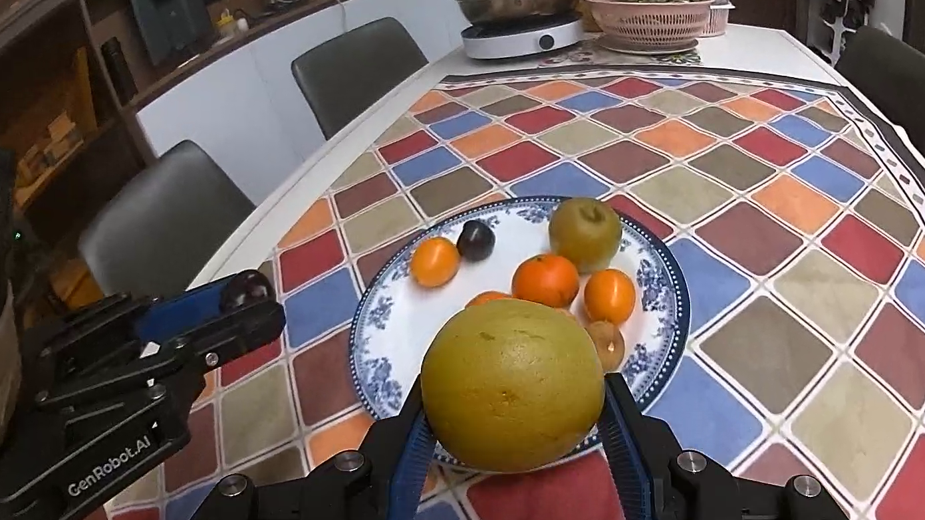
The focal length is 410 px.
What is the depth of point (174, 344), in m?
0.096
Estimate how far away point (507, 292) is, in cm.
27.5
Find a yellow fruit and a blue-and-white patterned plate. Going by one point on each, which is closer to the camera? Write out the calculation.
Yellow fruit: pixel (511, 374), depth ≈ 9.0 cm
Blue-and-white patterned plate: pixel (399, 318), depth ≈ 27.0 cm
Comparison: 9.0 < 27.0
Closer to the camera: yellow fruit
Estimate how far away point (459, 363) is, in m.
0.093
